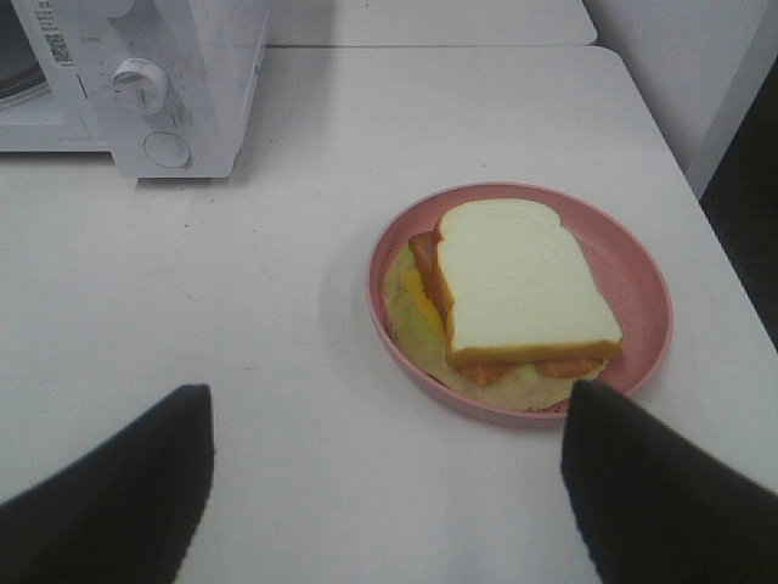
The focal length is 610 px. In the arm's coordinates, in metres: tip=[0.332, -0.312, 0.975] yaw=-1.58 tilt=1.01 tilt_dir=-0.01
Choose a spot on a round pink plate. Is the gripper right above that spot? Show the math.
Round pink plate: at (632, 274)
Where the gripper would land: below the image
Gap right in the image ≈ 0.189 m
Gap up in the image ≈ 0.219 m
Image right, in the arm's axes = (cos(yaw), sin(yaw)) = (cos(-1.58), sin(-1.58)) = (-0.009, -1.000)
Image up, in the arm's axes = (-sin(yaw), cos(yaw)) = (1.000, -0.009)
Move = gap right × image right + gap up × image up = 0.189 × (-0.009, -1.000) + 0.219 × (1.000, -0.009) = (0.217, -0.191) m
New position = tip + move = (0.332, -0.312) + (0.217, -0.191) = (0.549, -0.503) m
Distance to move = √(0.217² + (-0.191)²) = 0.289 m
Lined up (within 0.02 m)? 0.289 ≥ 0.02, so no
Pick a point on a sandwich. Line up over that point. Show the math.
Sandwich: at (517, 286)
Where the gripper would land: below the image
Gap right in the image ≈ 0.091 m
Gap up in the image ≈ 0.182 m
Image right, in the arm's axes = (cos(yaw), sin(yaw)) = (cos(-1.58), sin(-1.58)) = (-0.009, -1.000)
Image up, in the arm's axes = (-sin(yaw), cos(yaw)) = (1.000, -0.009)
Move = gap right × image right + gap up × image up = 0.091 × (-0.009, -1.000) + 0.182 × (1.000, -0.009) = (0.181, -0.093) m
New position = tip + move = (0.332, -0.312) + (0.181, -0.093) = (0.513, -0.405) m
Distance to move = √(0.181² + (-0.093)²) = 0.203 m
Already lined up (within 0.02 m)? 0.203 ≥ 0.02, so no
